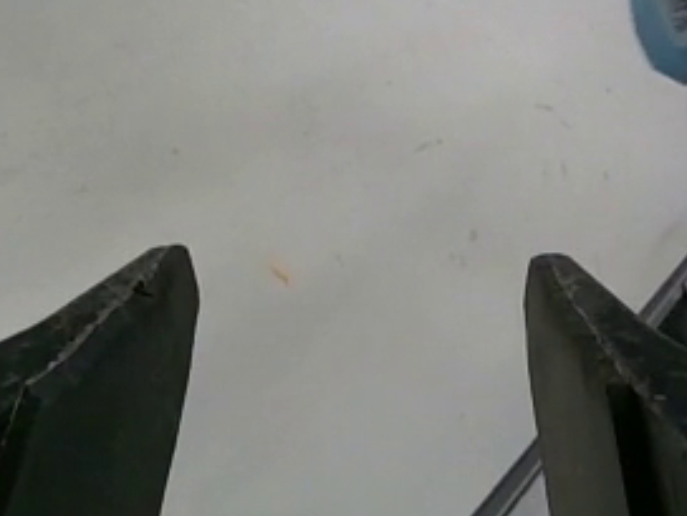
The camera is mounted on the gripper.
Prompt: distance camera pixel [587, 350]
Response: 10.4 centimetres or so.

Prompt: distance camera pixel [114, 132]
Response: 30.9 centimetres or so.

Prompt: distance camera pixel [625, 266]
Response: 58.1 centimetres or so.

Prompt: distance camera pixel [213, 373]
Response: 33.5 centimetres or so.

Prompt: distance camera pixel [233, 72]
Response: 35.0 centimetres or so.

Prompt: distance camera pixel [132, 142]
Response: 31.5 centimetres or so.

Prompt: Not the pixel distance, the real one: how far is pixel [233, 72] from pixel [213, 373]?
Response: About 10.4 centimetres, straight-line.

